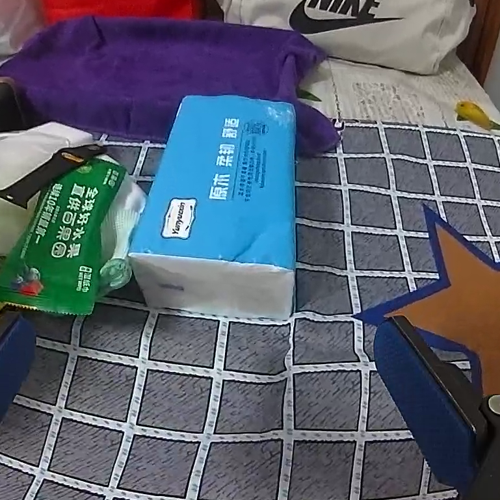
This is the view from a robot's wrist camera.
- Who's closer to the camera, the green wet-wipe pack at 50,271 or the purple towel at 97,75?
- The green wet-wipe pack
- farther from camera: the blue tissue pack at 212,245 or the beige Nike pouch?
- The beige Nike pouch
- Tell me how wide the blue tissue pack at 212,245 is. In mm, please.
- 84 mm
